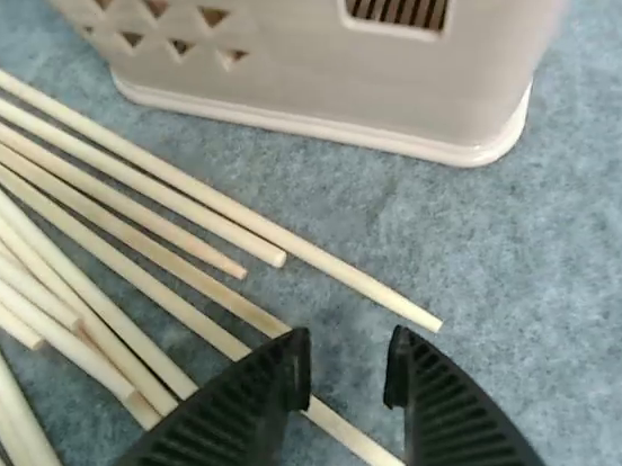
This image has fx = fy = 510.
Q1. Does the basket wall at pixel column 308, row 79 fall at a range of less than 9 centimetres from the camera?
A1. no

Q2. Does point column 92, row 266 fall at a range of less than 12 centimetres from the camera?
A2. no

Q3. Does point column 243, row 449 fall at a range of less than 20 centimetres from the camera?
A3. yes

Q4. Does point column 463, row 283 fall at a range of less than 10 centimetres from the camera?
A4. no

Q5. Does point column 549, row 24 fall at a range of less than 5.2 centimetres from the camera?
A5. no

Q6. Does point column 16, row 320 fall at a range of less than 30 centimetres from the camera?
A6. yes

